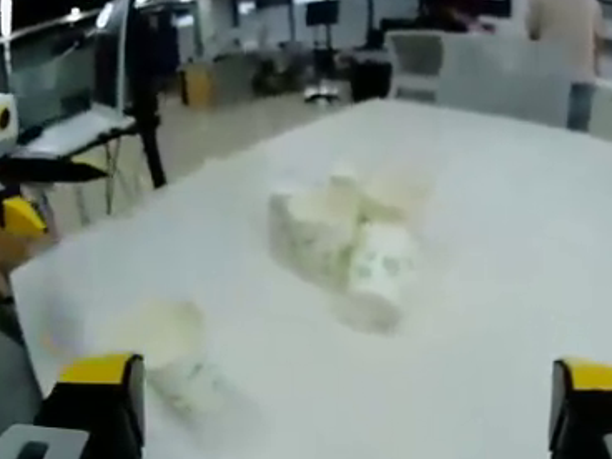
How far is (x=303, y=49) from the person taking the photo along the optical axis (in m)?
5.024

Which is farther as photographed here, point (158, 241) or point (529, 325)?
point (158, 241)

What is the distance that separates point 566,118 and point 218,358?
1086mm

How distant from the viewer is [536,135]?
769mm

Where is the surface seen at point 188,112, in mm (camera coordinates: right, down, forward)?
(-1863, -1790, 5085)

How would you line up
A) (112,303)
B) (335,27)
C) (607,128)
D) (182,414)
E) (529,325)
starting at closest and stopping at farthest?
(182,414) → (529,325) → (112,303) → (607,128) → (335,27)

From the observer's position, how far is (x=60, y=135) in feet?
1.965

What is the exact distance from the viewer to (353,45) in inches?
191.55

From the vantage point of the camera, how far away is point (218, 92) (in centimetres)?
494.1

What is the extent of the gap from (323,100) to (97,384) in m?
4.999

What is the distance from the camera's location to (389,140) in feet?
2.557

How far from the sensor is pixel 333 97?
15.620 ft

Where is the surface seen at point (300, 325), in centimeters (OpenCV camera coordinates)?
(-0.7, 9.3, 33.4)

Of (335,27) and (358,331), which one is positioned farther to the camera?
(335,27)

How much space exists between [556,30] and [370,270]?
2.282m

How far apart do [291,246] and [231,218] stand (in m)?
0.165

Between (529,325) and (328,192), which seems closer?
(529,325)

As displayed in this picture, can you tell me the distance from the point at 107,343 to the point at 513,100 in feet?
3.822

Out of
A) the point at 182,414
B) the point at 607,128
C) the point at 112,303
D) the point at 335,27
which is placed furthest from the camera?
the point at 335,27

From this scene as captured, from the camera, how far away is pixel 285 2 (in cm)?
471.6

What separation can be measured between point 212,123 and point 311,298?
14.226 ft

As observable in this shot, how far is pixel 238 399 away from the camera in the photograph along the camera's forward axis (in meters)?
0.265

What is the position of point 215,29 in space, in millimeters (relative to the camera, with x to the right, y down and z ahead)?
(-1555, -3210, 4946)
